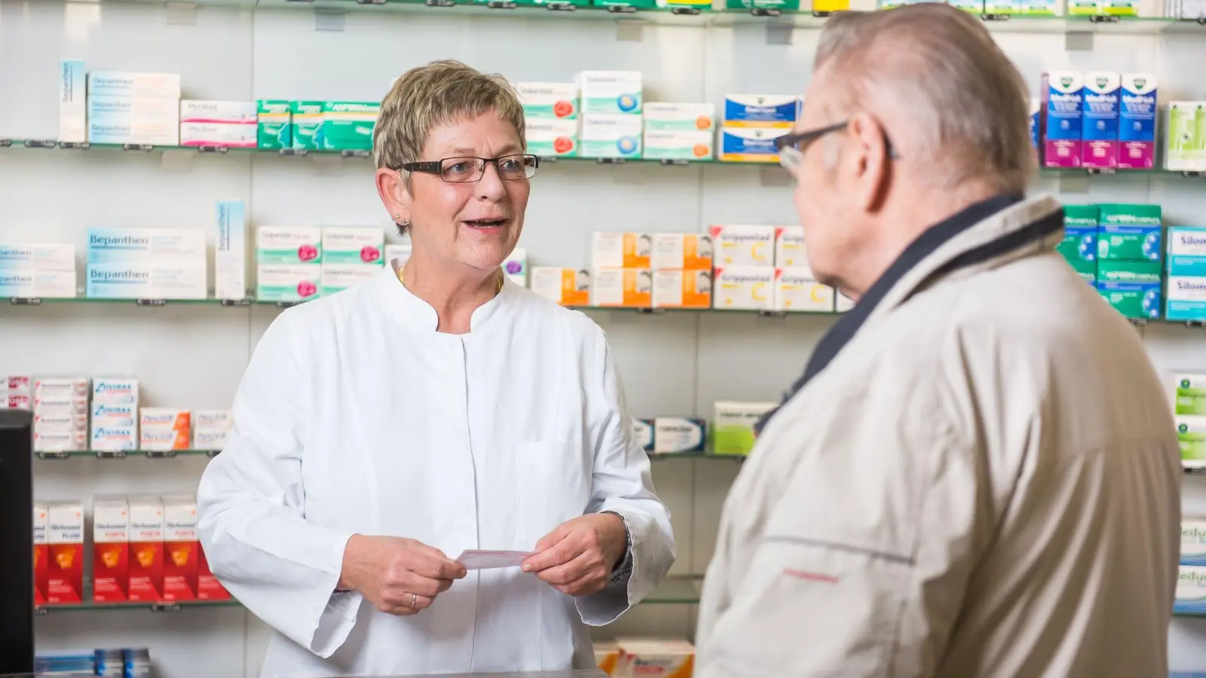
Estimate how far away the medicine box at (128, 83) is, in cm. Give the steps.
Edges: (88, 82), (180, 86)
Actual size ≈ 26.2 cm
Size in pixels = √((180 − 88)² + (86 − 82)²) = 92 px
Focal length ≈ 1120 px
Depth = focal length × actual size ÷ size in pixels = 1120 × 26.2 ÷ 92 = 319.0 cm
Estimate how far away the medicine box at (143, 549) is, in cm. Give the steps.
Edges: (145, 496), (145, 602)
Actual size ≈ 30.6 cm
Size in pixels = 602 − 496 = 106 px
Depth = focal length × actual size ÷ size in pixels = 1120 × 30.6 ÷ 106 = 323.3 cm
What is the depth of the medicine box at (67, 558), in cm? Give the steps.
Edges: (66, 501), (65, 604)
Actual size ≈ 29.1 cm
Size in pixels = √((66 − 65)² + (604 − 501)²) = 103 px
Depth = focal length × actual size ÷ size in pixels = 1120 × 29.1 ÷ 103 = 316.4 cm
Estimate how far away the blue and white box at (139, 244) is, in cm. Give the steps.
Edges: (87, 245), (206, 245)
Actual size ≈ 34.2 cm
Size in pixels = 206 − 87 = 119 px
Depth = focal length × actual size ÷ size in pixels = 1120 × 34.2 ÷ 119 = 321.9 cm
